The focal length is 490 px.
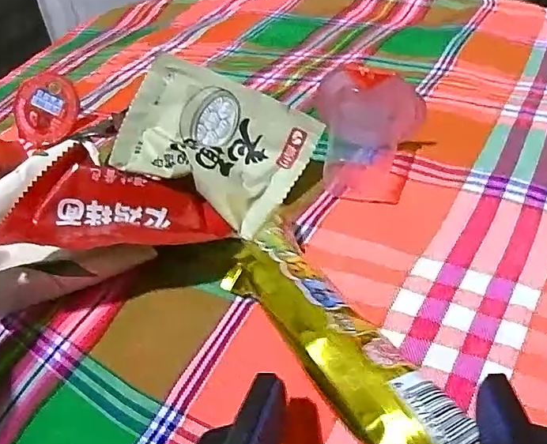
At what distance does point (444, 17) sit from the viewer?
327 millimetres

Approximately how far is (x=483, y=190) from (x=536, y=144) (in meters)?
0.045

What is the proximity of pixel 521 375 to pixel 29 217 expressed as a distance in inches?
7.28

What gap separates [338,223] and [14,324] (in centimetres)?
14.5

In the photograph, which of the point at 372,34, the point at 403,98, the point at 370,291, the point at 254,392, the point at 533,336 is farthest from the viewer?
the point at 372,34

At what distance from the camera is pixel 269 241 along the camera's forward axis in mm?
156

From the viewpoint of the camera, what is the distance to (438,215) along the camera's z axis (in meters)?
0.174

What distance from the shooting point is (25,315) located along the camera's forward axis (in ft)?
0.619

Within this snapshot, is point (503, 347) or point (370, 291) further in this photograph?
point (370, 291)

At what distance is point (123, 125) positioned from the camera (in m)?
0.197

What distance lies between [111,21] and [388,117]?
0.472m

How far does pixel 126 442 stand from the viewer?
135 mm

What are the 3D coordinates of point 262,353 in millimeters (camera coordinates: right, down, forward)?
(-4, 41, 148)

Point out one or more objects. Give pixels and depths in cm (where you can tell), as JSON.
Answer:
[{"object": "clear pink cup", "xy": [367, 114]}, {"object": "beige packet", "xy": [215, 139], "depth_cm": 20.4}, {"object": "long gold wrapper", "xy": [348, 359], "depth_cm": 11.2}]

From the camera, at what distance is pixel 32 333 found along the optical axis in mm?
180

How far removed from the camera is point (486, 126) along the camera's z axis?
0.213 meters

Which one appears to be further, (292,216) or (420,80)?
(420,80)

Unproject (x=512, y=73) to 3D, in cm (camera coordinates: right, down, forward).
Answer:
(13.5, -9.1, 25.2)
